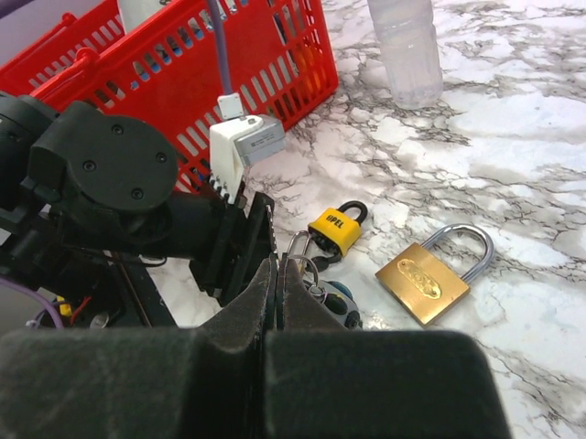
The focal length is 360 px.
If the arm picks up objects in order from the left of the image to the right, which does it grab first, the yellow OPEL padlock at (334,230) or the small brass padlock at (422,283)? the yellow OPEL padlock
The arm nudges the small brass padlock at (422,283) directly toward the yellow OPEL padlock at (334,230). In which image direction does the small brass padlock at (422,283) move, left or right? left
